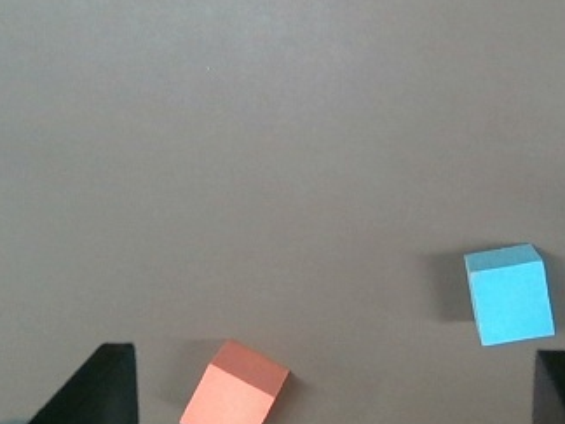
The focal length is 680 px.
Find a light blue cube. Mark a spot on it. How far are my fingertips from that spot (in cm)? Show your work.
Where the fingertips would meet: pixel (336, 385), depth ≈ 16.4 cm
Light blue cube: pixel (506, 278), depth ≈ 53.6 cm
Forward = object depth − fingertip depth = 53.6 − 16.4 = 37.2 cm
Right of the fingertips ≈ 11.2 cm
Down from the fingertips ≈ 5.6 cm
Straight-line distance = √(forward² + right² + down²) = √(37.2² + 11.2² + 5.6²) = 39.3 cm
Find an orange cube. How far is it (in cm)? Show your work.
Position in the image: (239, 388)
Edges: (200, 379), (265, 413)
Size in the image = √((265 − 200)² + (413 − 379)²) = 73 px
Physical size ≈ 6.1 cm
Distance from the camera = focal length × physical size ÷ size in the image = 680 × 6.1 ÷ 73 = 56.8 cm
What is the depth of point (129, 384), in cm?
14.9
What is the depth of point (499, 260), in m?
0.558
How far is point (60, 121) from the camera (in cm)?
61.3
